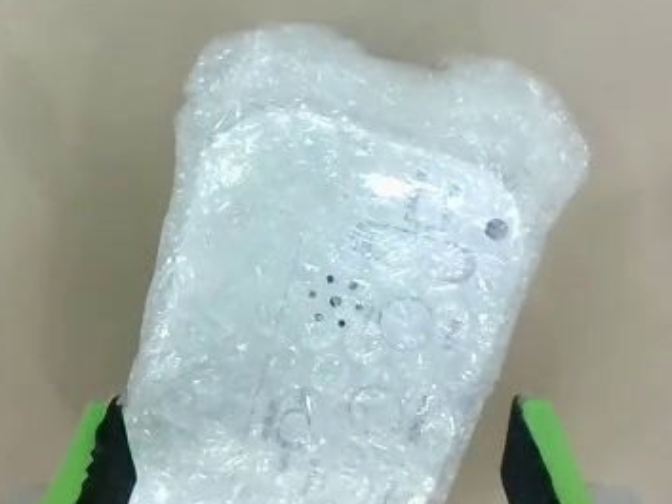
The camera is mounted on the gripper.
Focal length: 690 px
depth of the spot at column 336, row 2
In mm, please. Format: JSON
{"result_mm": 175}
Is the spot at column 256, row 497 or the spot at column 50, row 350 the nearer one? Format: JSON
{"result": "spot at column 256, row 497"}
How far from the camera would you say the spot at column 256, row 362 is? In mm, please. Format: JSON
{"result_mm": 140}
